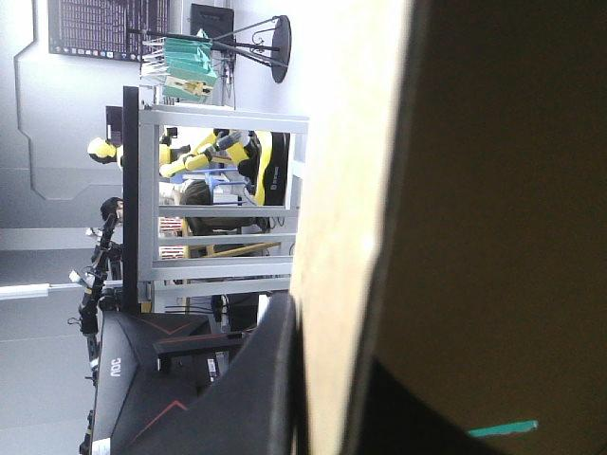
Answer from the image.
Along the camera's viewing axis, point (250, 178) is 3.28 metres out.
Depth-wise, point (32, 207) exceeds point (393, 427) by 4.81 metres.
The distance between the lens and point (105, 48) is 4.68 metres.
